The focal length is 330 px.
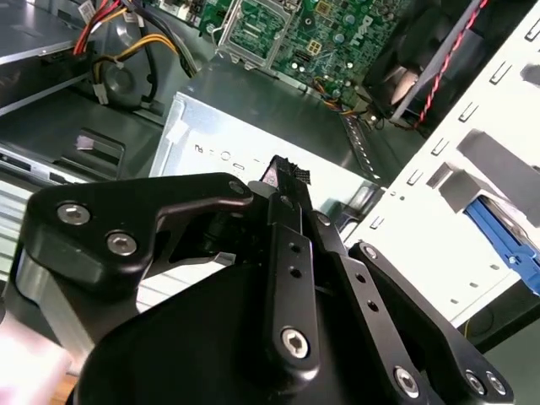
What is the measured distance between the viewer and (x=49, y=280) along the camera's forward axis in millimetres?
68

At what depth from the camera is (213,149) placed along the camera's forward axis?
210mm

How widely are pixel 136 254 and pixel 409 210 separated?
1.313 ft

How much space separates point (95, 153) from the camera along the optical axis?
0.22 meters

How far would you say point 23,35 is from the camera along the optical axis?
0.25 metres

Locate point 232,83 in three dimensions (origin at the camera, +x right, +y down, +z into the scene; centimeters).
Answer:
(-2.7, -8.8, 24.9)

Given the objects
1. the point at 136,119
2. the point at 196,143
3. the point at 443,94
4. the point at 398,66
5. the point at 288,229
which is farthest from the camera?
the point at 136,119

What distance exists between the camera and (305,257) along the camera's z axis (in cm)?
9.1

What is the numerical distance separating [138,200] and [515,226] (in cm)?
35.1

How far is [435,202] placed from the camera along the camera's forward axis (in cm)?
40.7

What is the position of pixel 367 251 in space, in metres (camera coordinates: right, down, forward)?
(0.035, 0.018, 0.118)

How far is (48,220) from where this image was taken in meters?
0.07

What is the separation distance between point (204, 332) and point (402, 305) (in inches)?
2.53

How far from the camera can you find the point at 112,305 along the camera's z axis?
6.9cm

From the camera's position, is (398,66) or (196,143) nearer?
(196,143)

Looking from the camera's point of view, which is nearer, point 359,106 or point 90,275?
point 90,275

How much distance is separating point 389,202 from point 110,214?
6.80 inches

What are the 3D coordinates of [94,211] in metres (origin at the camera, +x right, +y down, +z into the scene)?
(-0.039, 0.002, 0.074)

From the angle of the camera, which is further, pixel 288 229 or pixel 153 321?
pixel 288 229

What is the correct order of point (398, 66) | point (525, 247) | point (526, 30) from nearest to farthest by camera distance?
point (526, 30) < point (398, 66) < point (525, 247)

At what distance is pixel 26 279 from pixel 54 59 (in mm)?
257

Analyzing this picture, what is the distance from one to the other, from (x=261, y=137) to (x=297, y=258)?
128 millimetres

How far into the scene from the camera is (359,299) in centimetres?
8.3
